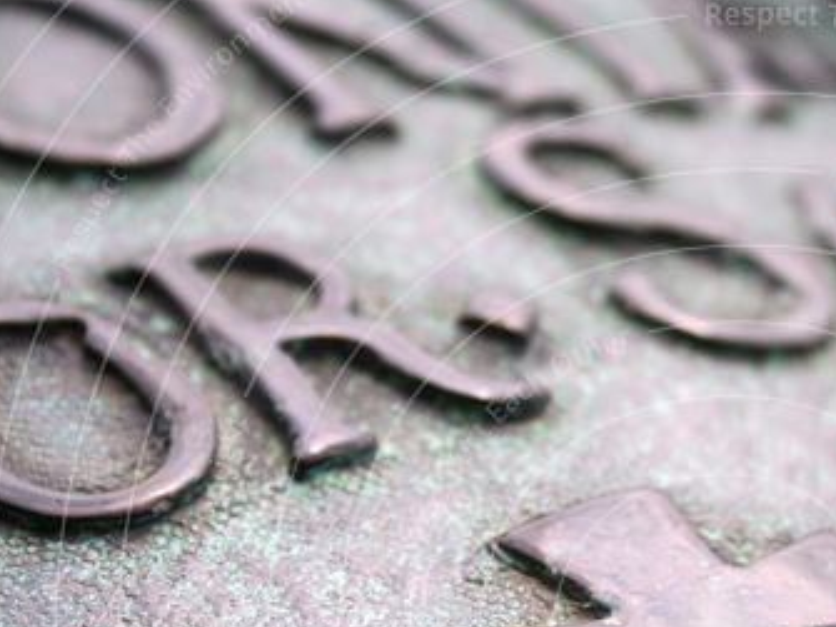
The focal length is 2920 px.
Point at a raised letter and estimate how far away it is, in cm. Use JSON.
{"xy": [310, 330], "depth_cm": 25.8}
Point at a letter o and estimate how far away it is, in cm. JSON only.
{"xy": [23, 493], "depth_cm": 23.7}
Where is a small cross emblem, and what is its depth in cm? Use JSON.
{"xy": [682, 620], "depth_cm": 23.6}
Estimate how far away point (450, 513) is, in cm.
24.6
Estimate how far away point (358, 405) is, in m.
0.255
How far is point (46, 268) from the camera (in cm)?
26.4
